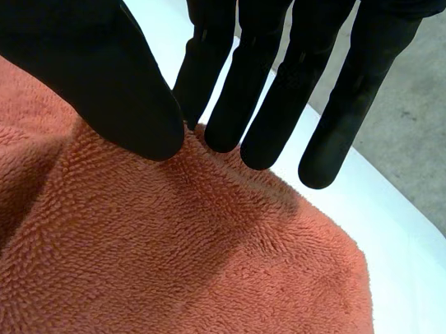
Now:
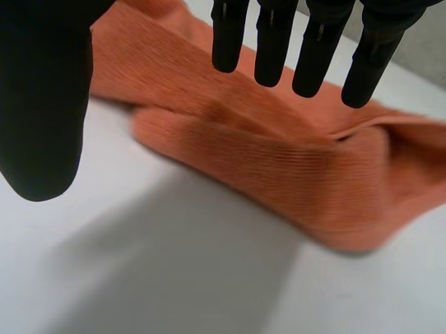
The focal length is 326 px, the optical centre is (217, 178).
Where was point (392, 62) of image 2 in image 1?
[318, 119]
